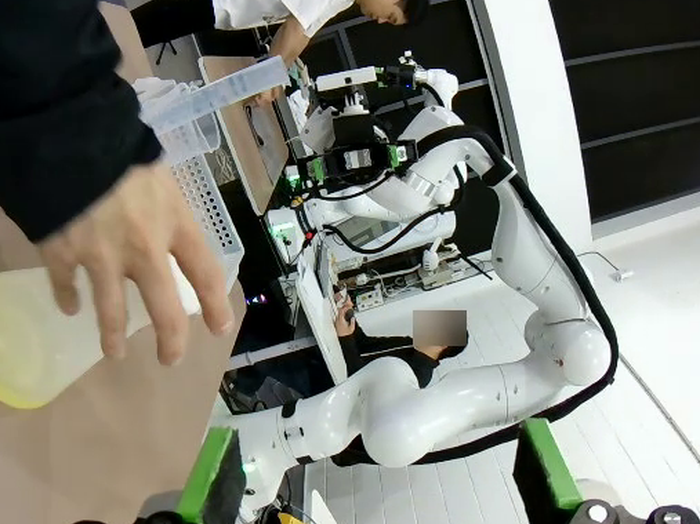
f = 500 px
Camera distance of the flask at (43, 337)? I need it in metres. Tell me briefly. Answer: From the lens, the flask at (43, 337) is about 0.36 m away.
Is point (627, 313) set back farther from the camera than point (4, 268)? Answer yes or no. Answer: yes
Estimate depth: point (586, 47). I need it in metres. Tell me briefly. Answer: The distance from the camera to point (586, 47) is 3.83 m.
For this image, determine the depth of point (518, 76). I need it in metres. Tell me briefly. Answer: The estimated depth of point (518, 76) from the camera is 3.95 m.
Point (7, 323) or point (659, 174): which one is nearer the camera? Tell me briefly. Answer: In the comparison between point (7, 323) and point (659, 174), the closer to the camera is point (7, 323).
